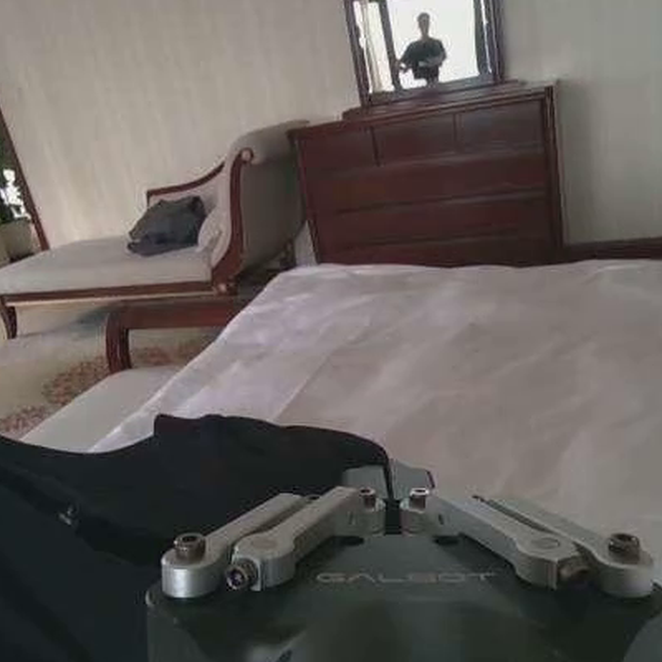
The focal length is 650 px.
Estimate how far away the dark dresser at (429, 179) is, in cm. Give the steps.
Real size: about 112.8 cm
Edges: (303, 187), (556, 172)
Size in pixels = sqrt((556 - 303)^2 + (187 - 172)^2) = 253 px
Depth = focal length * real size / size in pixels = 650 * 112.8 / 253 = 289.8 cm
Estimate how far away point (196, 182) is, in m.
3.688
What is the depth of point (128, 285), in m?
3.289
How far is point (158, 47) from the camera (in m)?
3.522
